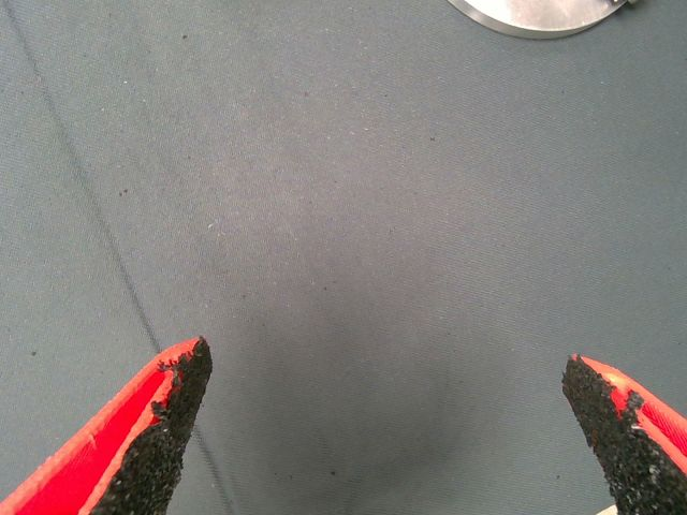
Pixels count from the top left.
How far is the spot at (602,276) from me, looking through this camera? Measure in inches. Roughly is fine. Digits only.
8
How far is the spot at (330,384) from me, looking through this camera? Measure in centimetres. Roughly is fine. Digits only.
18
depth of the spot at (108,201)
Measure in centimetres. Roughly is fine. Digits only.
17
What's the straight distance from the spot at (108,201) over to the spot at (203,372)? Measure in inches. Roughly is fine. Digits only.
4
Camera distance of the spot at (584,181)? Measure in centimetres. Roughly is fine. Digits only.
20
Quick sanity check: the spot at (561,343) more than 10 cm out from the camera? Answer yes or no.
Yes
